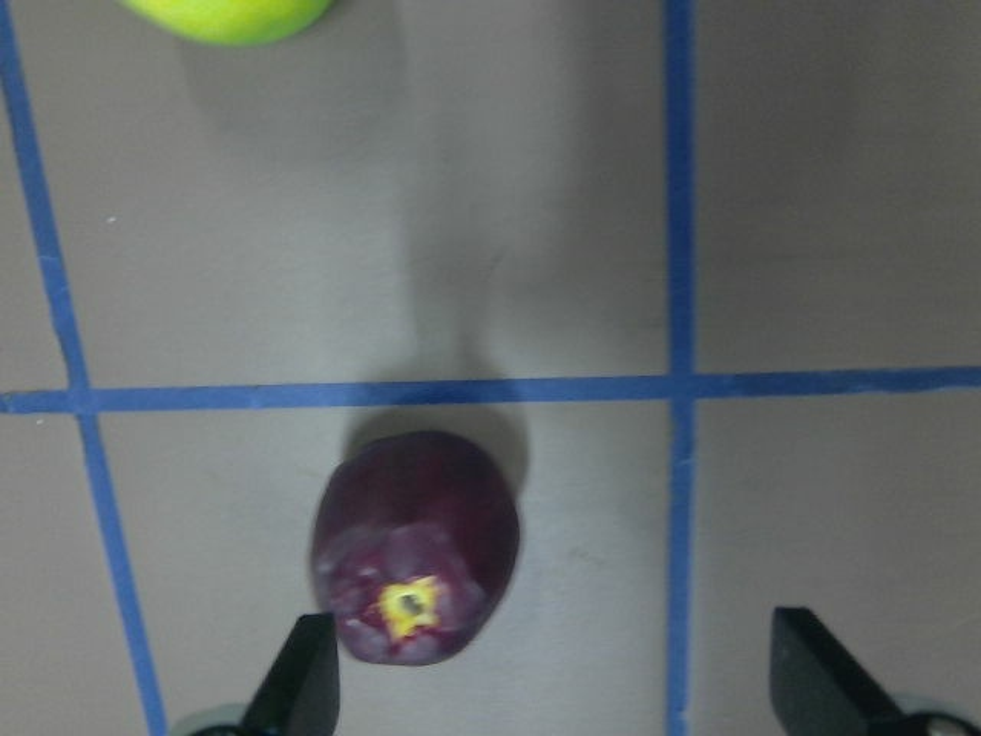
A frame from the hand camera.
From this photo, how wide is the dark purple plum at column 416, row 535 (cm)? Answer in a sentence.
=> A gripper closing on the dark purple plum at column 416, row 535 needs an opening of about 7.1 cm.
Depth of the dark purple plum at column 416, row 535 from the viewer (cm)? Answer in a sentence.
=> The distance from the camera to the dark purple plum at column 416, row 535 comes out to 22.5 cm.
